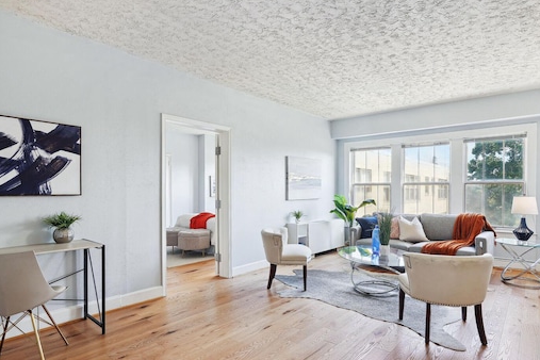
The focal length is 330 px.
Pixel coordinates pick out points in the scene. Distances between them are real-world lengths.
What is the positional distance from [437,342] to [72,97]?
394 cm

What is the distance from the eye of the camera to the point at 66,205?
127 inches

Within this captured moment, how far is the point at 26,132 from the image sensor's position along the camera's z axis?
3.03 meters

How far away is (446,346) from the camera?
245 cm

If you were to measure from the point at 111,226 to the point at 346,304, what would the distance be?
2.62 m

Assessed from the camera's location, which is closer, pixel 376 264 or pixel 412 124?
pixel 376 264

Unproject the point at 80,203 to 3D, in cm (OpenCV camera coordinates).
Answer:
(-181, 24, 332)

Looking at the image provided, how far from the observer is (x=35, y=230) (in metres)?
3.05

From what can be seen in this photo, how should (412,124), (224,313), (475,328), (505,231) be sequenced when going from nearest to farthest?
(475,328) → (224,313) → (505,231) → (412,124)

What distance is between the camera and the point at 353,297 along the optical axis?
3651 millimetres

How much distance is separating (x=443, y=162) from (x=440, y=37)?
3.18 metres

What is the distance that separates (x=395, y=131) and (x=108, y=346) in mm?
5412

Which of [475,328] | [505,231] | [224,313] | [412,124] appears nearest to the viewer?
[475,328]

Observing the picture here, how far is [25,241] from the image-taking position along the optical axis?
9.81 feet

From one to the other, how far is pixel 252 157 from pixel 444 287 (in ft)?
11.0

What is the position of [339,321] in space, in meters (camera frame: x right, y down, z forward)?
(0.67, 1.35, 3.04)

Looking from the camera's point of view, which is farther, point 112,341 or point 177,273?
point 177,273

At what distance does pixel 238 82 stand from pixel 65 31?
76.6 inches

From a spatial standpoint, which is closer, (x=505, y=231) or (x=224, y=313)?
(x=224, y=313)

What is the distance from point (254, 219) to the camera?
5110 millimetres

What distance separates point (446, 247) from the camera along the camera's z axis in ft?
14.3

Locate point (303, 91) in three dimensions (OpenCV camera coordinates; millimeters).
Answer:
(502, -1304, 4876)

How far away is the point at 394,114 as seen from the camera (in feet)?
19.7
